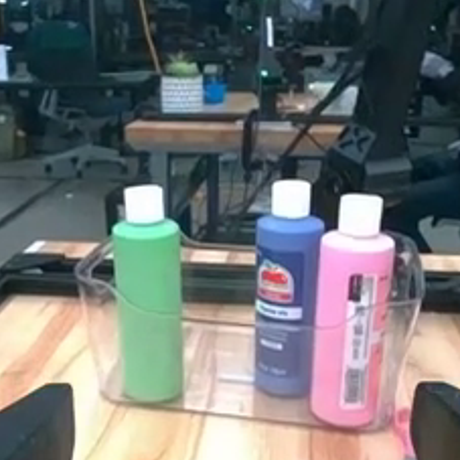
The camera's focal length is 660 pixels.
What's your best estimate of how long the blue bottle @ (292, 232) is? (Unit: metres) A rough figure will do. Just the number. 0.15
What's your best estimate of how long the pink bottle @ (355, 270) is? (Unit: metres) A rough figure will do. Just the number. 0.17
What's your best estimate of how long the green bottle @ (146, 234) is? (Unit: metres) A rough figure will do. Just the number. 0.17
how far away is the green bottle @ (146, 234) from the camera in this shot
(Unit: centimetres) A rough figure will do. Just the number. 46
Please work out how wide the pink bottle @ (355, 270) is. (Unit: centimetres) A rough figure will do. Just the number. 5
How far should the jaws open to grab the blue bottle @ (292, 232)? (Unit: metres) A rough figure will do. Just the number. 0.04
